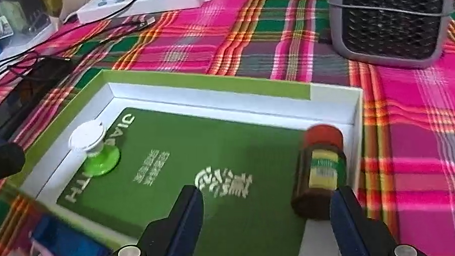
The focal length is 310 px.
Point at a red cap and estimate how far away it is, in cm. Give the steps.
Position in the image: (329, 134)
Edges: (305, 133), (343, 138)
Apparent span = √((343 − 305)² + (138 − 133)²) = 38 px
Physical span ≈ 2.4 cm
Distance from the camera = focal length × physical span ÷ apparent span = 310 × 2.4 ÷ 38 = 19.6 cm
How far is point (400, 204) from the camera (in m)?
0.178
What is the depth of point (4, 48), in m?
0.489
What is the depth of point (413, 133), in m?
0.220
